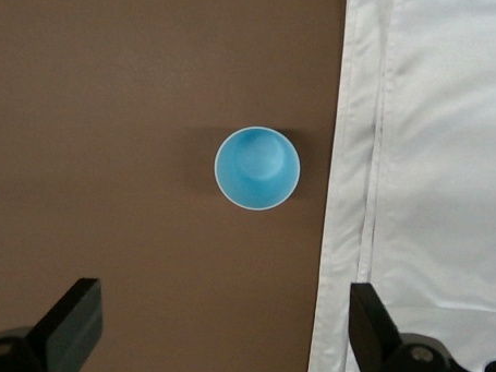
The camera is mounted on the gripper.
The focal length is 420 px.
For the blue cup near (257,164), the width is 8.4 cm.
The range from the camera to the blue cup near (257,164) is 46.1 cm.
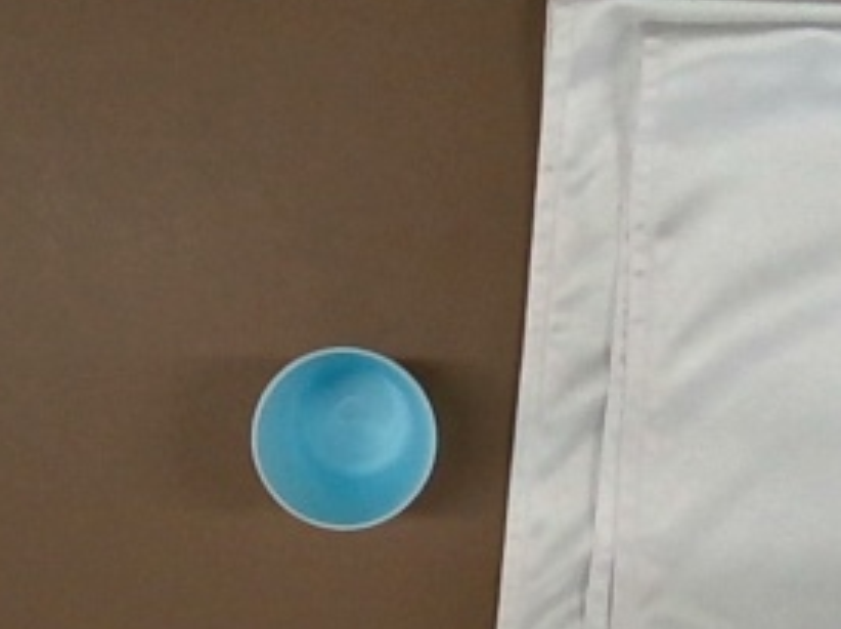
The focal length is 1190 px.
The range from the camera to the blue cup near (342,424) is 57.5 cm.
